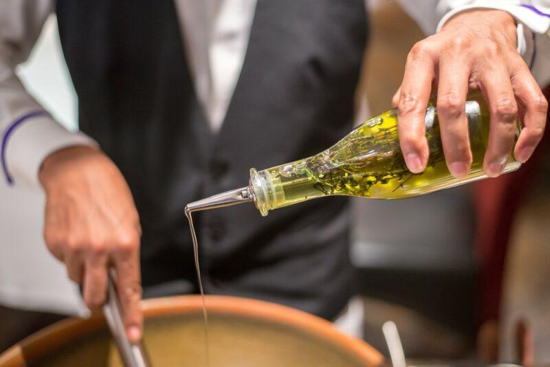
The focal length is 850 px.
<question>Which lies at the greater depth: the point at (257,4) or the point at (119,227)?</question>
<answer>point at (257,4)</answer>
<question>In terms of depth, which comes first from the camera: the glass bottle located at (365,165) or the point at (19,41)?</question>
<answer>glass bottle located at (365,165)</answer>
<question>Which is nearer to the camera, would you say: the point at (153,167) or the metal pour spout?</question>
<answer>metal pour spout</answer>
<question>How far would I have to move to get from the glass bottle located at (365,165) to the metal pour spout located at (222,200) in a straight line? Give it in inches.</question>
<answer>4.6</answer>
